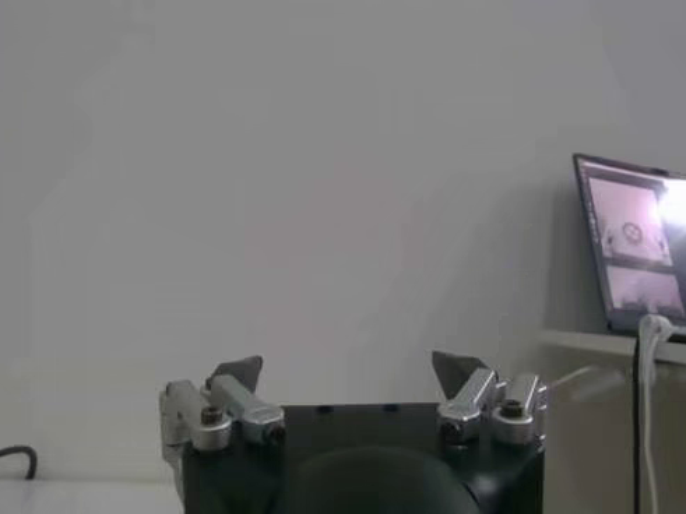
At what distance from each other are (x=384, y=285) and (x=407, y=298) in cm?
3.6

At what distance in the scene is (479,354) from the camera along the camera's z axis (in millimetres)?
649

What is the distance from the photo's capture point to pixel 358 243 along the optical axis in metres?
0.621

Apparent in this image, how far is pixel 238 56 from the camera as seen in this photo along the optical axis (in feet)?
1.973

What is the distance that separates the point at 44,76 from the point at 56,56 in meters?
0.028

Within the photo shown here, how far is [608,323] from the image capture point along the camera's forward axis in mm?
559

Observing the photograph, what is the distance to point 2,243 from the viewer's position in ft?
1.707

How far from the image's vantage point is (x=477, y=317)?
2.145 ft

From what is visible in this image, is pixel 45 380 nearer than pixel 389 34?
Yes

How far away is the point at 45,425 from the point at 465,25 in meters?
0.766

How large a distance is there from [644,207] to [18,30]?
0.848 metres

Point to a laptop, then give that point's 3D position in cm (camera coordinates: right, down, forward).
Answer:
[679,252], at (46.8, -0.7, 63.9)

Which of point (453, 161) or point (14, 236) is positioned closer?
point (14, 236)

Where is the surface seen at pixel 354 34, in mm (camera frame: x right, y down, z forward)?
(16, -309, 643)

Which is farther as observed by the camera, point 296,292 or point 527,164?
point 527,164

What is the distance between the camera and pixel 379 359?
612 mm

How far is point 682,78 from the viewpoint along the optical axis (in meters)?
0.786

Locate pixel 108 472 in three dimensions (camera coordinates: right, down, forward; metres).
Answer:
(-0.269, 0.247, 0.516)
